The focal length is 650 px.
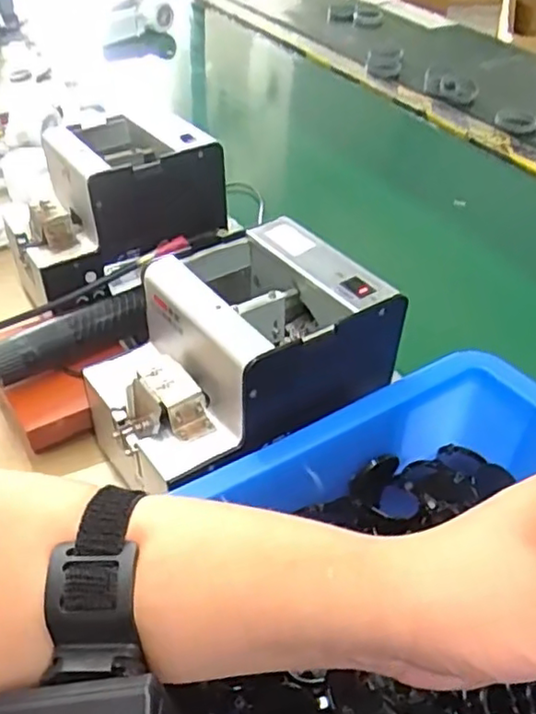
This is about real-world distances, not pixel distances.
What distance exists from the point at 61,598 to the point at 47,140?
496 millimetres

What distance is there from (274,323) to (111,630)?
0.833 feet

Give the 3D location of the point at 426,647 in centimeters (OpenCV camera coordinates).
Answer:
(5.7, 10.4, 22.8)

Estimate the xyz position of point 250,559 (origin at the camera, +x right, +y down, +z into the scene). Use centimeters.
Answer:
(-0.7, 7.9, 24.6)

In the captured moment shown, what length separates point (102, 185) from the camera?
1.786ft

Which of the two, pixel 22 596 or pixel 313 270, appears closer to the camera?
pixel 22 596

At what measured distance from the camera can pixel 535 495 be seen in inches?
9.86

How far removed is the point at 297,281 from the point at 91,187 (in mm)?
207

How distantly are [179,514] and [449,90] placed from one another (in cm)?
101.1

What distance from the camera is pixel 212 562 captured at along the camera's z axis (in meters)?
0.246

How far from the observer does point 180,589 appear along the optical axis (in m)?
0.242

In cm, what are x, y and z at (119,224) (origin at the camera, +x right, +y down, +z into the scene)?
(-12.8, -11.3, 57.0)

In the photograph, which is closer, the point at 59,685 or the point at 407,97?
the point at 59,685

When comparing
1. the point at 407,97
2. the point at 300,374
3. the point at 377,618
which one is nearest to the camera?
the point at 377,618

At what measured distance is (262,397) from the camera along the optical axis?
39.0cm

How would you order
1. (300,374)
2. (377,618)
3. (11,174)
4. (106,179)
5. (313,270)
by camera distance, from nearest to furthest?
(377,618) < (300,374) < (313,270) < (106,179) < (11,174)

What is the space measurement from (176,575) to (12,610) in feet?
0.234

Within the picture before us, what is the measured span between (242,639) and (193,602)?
0.024 meters

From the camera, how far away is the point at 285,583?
240 mm

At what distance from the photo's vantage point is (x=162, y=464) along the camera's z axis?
1.366 ft

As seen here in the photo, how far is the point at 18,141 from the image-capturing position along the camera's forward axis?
0.862 m

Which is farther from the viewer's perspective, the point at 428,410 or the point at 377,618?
the point at 428,410

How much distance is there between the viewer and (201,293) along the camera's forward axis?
0.414m
